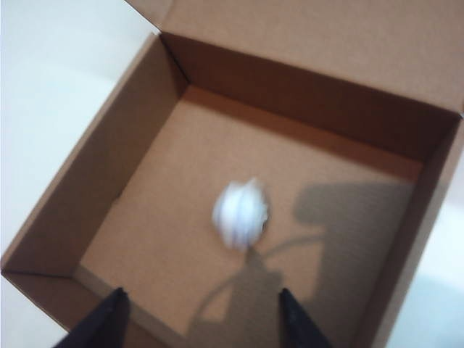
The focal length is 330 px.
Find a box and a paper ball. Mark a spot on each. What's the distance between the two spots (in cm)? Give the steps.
Box: at (328, 101), depth ~ 21.6 cm
Paper ball: at (241, 206), depth ~ 20.6 cm
Gap across the image ~ 8.8 cm
Depth gap = 21.6 - 20.6 = 1.0 cm
Straight-line distance = sqrt(gap across the image**2 + depth gap**2) = sqrt(8.8**2 + 1.0**2) = 8.9 cm
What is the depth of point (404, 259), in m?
0.157
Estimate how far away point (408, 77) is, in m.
0.178
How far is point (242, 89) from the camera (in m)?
0.253
